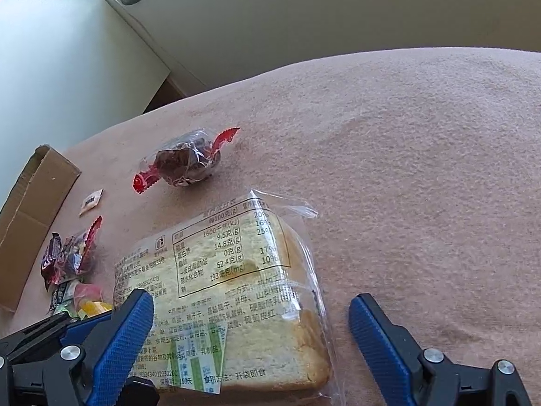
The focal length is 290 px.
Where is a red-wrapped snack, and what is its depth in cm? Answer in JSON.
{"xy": [185, 160], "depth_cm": 18.7}
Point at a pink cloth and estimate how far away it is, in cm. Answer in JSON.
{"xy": [460, 179], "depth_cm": 11.2}
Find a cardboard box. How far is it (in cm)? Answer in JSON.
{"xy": [35, 200], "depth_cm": 32.2}
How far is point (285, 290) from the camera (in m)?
0.095
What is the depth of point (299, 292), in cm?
9.9
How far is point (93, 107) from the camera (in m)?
0.574
